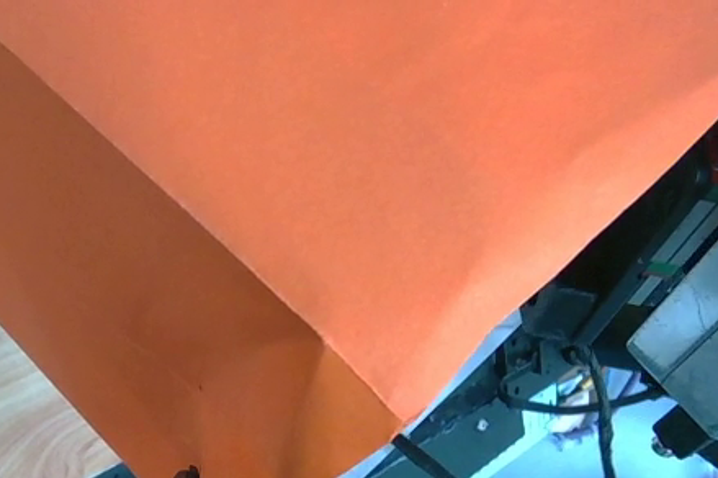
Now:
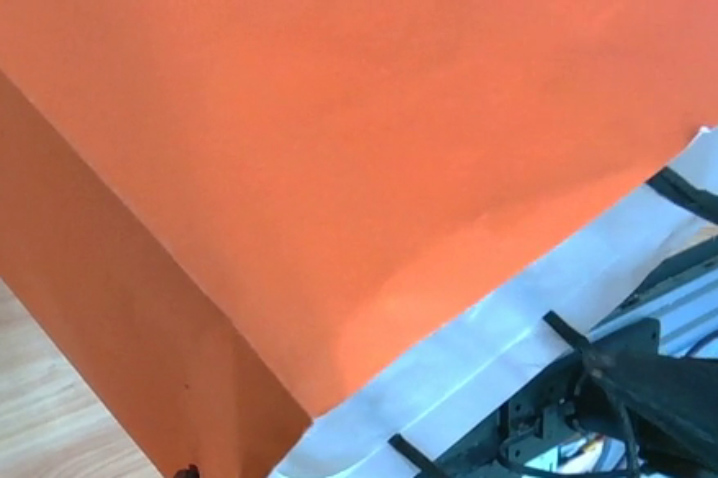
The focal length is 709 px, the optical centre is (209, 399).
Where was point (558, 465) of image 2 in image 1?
[558, 402]
